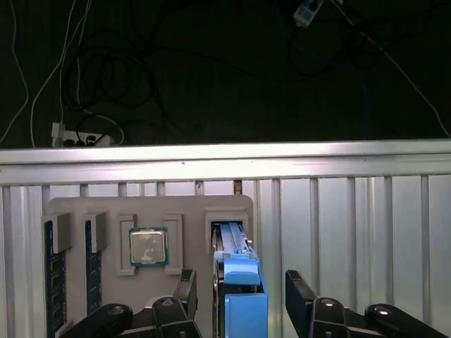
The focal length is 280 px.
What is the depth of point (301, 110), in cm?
112.2
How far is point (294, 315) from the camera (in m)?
0.126
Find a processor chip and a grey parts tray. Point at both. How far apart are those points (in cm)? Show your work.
Processor chip: at (148, 242), depth ≈ 26.7 cm
Grey parts tray: at (182, 218), depth ≈ 27.2 cm
Offset across the image ≈ 3.9 cm
Depth offset = 27.2 - 26.7 = 0.5 cm
Distance = √(offset across the image² + depth offset²) = √(3.9² + 0.5²) = 3.9 cm
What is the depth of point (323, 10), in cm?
111.2
